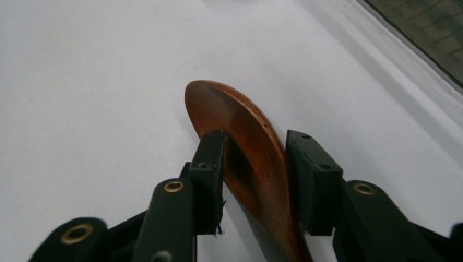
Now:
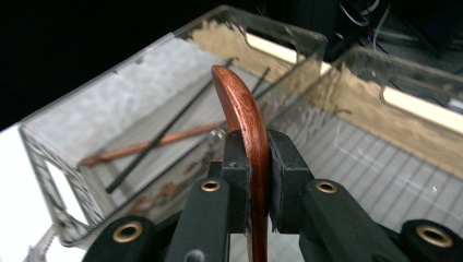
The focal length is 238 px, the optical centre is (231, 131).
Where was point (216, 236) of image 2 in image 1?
on the gripper
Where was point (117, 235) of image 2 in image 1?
on the gripper
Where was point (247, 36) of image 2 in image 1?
out of view
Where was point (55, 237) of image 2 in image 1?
out of view
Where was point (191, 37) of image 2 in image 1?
out of view
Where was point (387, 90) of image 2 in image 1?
out of view
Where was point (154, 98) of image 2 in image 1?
out of view
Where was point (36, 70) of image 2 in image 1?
out of view
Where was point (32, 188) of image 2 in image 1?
out of view
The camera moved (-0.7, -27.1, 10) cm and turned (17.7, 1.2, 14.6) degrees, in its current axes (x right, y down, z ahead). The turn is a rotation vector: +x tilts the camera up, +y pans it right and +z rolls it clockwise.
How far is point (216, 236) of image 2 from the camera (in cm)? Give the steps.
In image 1: it moves with the camera, so can't triangulate
Depth by eye ≈ 5.0 cm
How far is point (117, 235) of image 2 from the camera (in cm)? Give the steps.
In image 1: it moves with the camera, so can't triangulate
Depth by eye ≈ 5.3 cm
